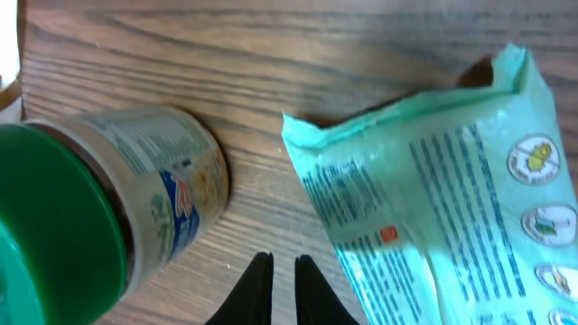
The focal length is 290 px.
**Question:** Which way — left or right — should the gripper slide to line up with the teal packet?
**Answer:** right

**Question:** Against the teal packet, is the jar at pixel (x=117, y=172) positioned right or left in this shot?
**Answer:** left

